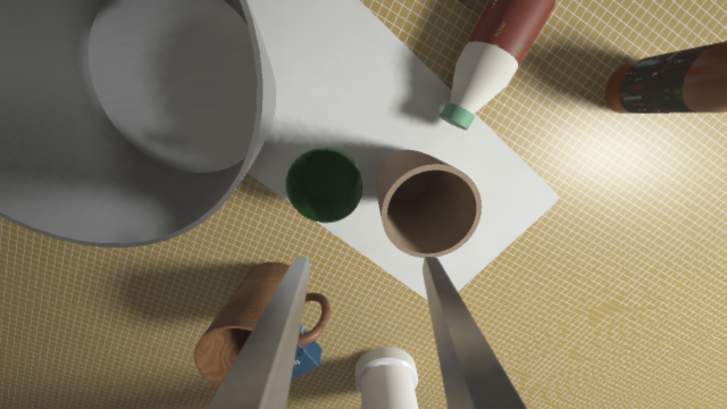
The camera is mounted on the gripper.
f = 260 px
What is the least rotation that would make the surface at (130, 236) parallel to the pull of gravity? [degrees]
12
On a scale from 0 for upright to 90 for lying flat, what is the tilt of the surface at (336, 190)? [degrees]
90
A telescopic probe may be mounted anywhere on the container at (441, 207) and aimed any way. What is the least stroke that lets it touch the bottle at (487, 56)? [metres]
0.037
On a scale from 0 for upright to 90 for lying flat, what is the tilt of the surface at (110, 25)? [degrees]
90
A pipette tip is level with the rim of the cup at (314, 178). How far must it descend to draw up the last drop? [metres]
0.051
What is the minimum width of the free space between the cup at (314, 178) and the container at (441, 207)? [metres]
0.013
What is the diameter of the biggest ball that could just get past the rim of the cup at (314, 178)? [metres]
0.067
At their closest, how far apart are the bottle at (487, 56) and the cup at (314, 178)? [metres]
0.092
